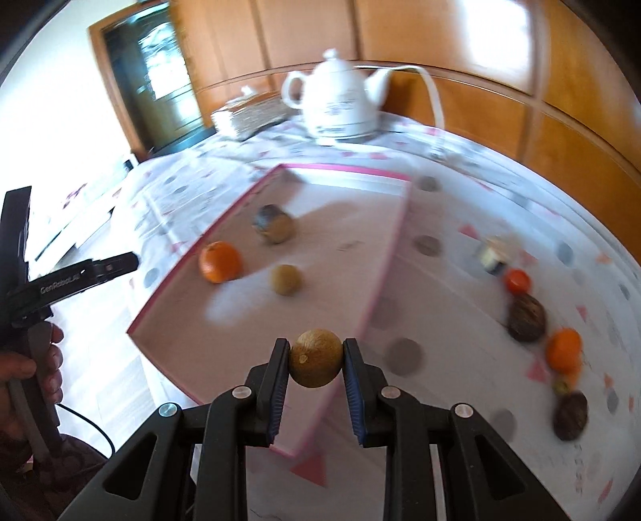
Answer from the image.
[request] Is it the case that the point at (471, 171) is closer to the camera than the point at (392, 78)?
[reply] Yes
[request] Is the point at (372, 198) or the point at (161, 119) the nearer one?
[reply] The point at (372, 198)
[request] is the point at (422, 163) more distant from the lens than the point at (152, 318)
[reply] Yes
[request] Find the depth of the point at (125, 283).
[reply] 12.2 in
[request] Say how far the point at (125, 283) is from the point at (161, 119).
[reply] 160.0 in
